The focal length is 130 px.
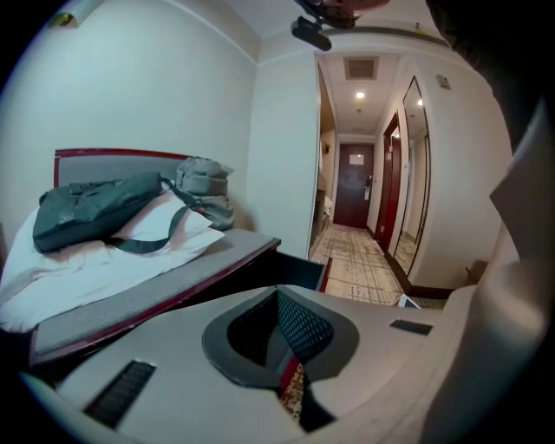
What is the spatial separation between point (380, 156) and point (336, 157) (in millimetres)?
992

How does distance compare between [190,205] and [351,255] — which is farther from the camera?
[351,255]

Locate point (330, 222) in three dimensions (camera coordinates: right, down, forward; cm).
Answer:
(143.4, 4.7, 307.1)

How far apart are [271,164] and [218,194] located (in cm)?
67.4

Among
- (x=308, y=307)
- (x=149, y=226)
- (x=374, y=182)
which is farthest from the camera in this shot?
(x=374, y=182)

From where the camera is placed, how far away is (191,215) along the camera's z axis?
40.1cm

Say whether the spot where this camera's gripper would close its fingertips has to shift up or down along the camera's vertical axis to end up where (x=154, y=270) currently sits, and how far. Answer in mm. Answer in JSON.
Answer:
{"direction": "down", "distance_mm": 81}

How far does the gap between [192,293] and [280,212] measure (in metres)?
0.972

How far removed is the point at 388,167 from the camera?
1.715 m

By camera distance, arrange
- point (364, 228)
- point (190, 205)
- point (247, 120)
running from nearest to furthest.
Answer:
point (190, 205), point (247, 120), point (364, 228)

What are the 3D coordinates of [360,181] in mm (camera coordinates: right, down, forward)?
(2025, -898, 2641)

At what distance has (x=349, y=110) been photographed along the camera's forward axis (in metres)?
1.640

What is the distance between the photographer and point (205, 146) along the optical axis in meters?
0.789

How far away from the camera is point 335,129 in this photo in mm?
2198

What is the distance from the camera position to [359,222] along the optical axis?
2786 mm

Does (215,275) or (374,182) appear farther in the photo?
(374,182)

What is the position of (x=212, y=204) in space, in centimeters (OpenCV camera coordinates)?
(-28.2, -7.8, 59.2)

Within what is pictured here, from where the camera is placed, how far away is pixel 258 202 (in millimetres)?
1252

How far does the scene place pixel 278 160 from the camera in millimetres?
1088

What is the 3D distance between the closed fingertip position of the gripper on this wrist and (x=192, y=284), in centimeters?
29.5

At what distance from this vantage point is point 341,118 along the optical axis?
6.371 ft

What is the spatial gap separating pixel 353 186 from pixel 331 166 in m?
0.807

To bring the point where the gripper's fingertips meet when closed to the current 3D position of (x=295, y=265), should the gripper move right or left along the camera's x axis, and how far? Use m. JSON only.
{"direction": "right", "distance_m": 0.099}

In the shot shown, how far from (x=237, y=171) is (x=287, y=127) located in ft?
1.945

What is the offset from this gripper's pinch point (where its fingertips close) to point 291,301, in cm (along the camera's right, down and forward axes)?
(0.5, -0.1, -3.3)

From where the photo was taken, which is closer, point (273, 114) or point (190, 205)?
point (190, 205)

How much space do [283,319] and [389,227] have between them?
2400mm
